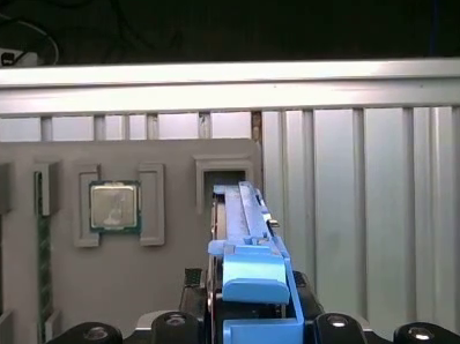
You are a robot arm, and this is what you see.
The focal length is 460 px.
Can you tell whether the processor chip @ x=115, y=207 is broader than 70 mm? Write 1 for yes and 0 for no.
0

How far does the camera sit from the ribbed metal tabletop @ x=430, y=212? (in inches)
14.3 in.

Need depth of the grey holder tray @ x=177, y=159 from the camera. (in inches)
13.4 in.

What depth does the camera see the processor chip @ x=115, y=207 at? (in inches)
12.9 in.

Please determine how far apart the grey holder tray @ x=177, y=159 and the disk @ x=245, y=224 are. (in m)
0.174 m.

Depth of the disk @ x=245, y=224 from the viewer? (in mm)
171 mm.

